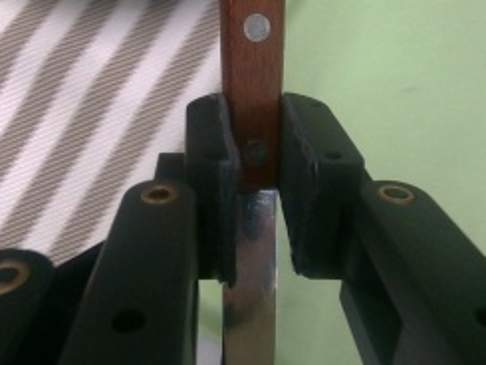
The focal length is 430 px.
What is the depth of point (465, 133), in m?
0.172
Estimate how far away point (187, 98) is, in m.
0.180
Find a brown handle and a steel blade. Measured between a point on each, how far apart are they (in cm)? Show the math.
Brown handle: pixel (252, 44), depth ≈ 9.4 cm
Steel blade: pixel (250, 312), depth ≈ 10.9 cm
Gap across the image ≈ 6.4 cm
Depth gap = 10.9 - 9.4 = 1.5 cm
Distance = sqrt(gap across the image^2 + depth gap^2) = sqrt(6.4^2 + 1.5^2) = 6.6 cm
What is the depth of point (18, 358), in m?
0.053
